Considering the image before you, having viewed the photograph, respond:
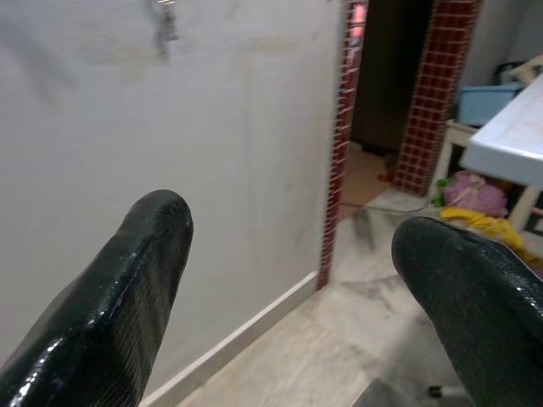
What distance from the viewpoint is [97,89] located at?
49.6cm

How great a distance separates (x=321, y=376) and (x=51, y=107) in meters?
0.897

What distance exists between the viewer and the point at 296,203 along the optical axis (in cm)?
96.6

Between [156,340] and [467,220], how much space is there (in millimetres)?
1727

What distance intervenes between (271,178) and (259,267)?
256mm

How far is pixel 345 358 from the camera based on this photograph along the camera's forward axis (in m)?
1.007

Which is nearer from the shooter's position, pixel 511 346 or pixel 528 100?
pixel 511 346

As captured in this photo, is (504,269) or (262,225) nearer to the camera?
(504,269)

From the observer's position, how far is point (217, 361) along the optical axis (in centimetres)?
94.4

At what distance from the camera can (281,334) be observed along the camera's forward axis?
3.520 feet

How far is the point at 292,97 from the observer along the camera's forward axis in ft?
2.688

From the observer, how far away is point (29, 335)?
0.183ft

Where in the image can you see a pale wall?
(170, 144)

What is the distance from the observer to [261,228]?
2.938 ft

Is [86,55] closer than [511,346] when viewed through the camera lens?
No

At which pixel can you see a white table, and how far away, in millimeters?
[509,136], 542 millimeters

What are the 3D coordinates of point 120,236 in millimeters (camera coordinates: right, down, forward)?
(-32, 7, 73)

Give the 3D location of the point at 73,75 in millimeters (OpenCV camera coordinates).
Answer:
(-271, -174, 468)

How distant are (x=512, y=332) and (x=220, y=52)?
65.0cm
